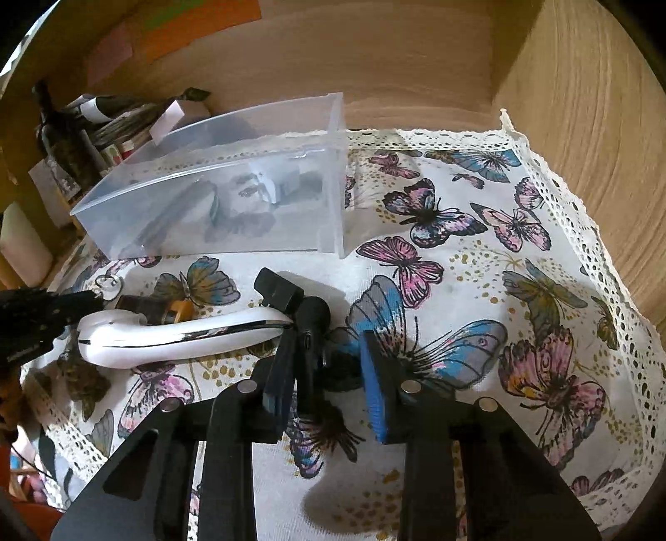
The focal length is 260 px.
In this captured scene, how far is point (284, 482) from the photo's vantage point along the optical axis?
0.084 metres

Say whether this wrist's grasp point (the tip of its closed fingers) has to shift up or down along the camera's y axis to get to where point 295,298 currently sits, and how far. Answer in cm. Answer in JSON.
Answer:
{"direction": "up", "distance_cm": 2.5}

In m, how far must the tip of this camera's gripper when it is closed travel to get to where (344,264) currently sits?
0.055

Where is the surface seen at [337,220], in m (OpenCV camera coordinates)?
(0.006, -0.033, 0.148)

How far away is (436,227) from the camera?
6.84 inches

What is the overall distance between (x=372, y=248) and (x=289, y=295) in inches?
2.52

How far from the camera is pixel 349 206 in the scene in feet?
0.653

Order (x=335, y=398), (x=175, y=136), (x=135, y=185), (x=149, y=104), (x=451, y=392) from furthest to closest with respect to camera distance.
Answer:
(x=149, y=104)
(x=175, y=136)
(x=135, y=185)
(x=335, y=398)
(x=451, y=392)

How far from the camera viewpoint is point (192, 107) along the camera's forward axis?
27.9 centimetres

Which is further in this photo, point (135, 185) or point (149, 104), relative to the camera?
point (149, 104)

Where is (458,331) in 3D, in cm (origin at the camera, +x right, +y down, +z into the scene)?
(6.4, 2.7, 11.2)

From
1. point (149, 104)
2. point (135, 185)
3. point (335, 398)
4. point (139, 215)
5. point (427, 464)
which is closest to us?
point (427, 464)

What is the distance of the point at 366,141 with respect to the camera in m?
0.276

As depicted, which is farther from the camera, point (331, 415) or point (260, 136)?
point (260, 136)

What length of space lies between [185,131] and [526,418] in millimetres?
396

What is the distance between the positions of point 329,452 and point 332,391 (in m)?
0.030

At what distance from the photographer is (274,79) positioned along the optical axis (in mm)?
283

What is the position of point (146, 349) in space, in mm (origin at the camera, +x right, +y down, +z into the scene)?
(-95, 39, 106)

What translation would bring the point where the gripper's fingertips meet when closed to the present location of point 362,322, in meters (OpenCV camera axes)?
(0.018, -0.012, 0.005)

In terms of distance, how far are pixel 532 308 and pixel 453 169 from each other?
17.9 cm

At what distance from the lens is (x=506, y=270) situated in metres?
0.127

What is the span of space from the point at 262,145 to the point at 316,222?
21.7 cm

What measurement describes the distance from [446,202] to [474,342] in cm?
13.3

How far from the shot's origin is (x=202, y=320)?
0.113 meters

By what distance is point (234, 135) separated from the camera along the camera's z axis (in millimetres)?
268

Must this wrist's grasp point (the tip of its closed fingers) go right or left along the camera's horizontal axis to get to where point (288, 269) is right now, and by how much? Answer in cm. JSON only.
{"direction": "left", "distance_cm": 2.6}

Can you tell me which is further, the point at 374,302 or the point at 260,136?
the point at 260,136
